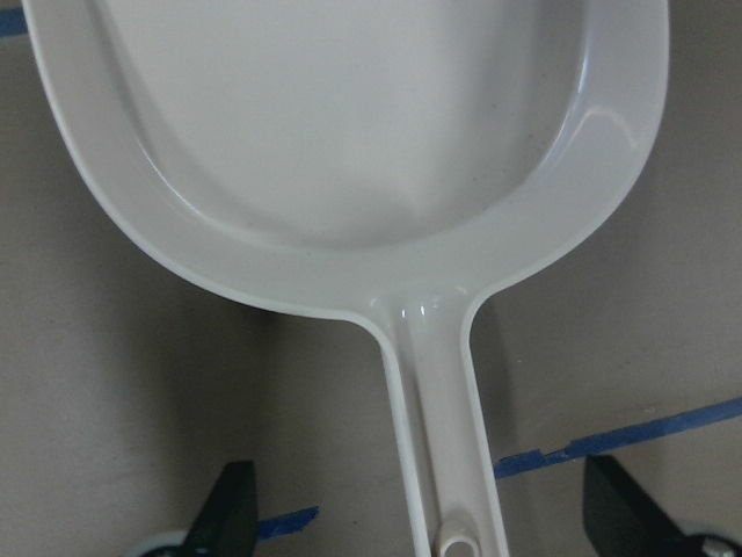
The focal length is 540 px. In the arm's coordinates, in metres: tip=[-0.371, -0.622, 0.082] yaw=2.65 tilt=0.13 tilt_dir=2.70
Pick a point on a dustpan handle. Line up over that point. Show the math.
Dustpan handle: at (446, 464)
Where the gripper would land: (405, 448)
Offset right in the image ≈ 0.014 m
Offset up in the image ≈ -0.006 m
Image right, in the arm's axes = (cos(yaw), sin(yaw)) = (cos(2.65), sin(2.65)) = (-0.882, 0.472)
Image up, in the arm's axes = (-sin(yaw), cos(yaw)) = (-0.472, -0.882)
Move = offset right × image right + offset up × image up = 0.014 × (-0.882, 0.472) + (-0.006) × (-0.472, -0.882) = (-0.010, 0.012) m
New position = tip + move = (-0.371, -0.622) + (-0.010, 0.012) = (-0.381, -0.610) m
Length of the move = √((-0.010)² + 0.012²) = 0.016 m
Lined up before moving (within 0.02 m)? 0.016 < 0.02, so yes
